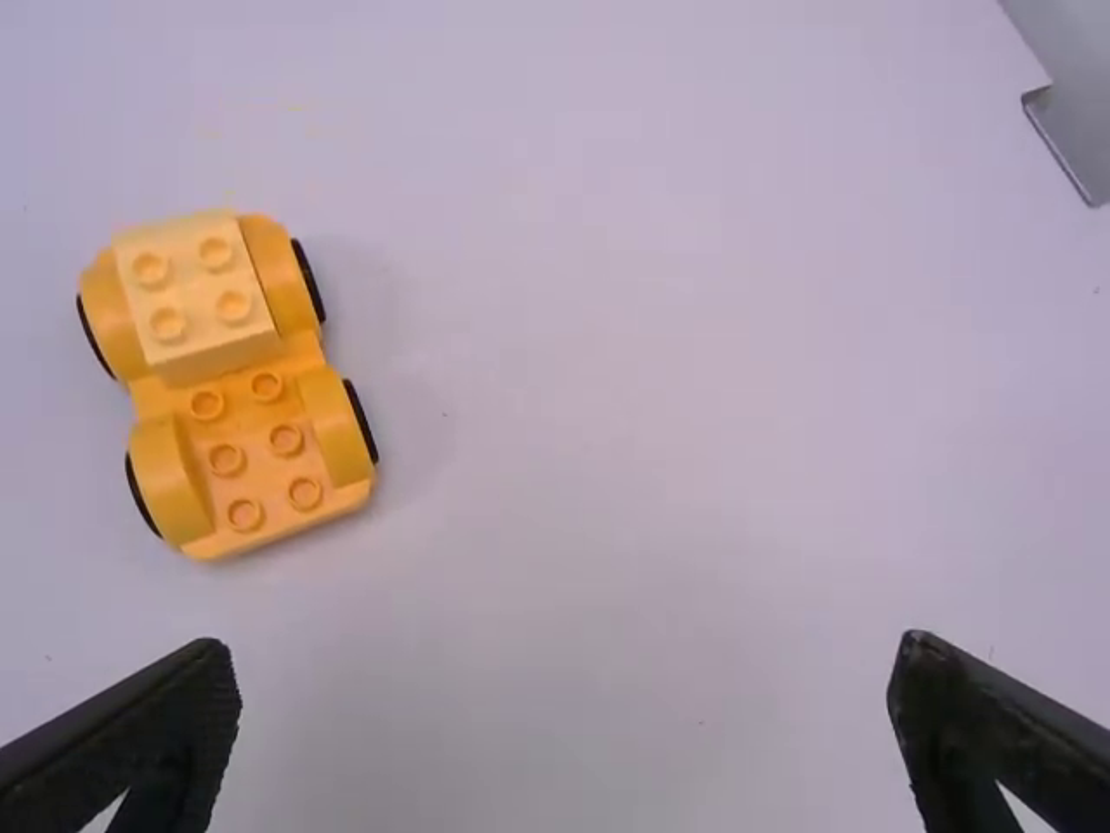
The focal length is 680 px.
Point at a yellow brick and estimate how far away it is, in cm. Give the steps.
Pixel: (186, 273)
Opposite edges: (172, 221), (219, 373)
Size in the image = √((219 - 172)² + (373 - 221)²) = 159 px
Physical size ≈ 4.2 cm
Depth = focal length · physical size / size in the image = 680 · 4.2 / 159 = 18.0 cm
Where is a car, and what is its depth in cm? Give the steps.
Pixel: (252, 450)
Opposite edges: (165, 222), (279, 539)
Size in the image = √((279 - 165)² + (539 - 222)²) = 337 px
Physical size ≈ 8.9 cm
Depth = focal length · physical size / size in the image = 680 · 8.9 / 337 = 18.0 cm
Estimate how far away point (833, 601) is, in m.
0.231
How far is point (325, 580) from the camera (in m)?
0.198
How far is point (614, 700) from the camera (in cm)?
20.6
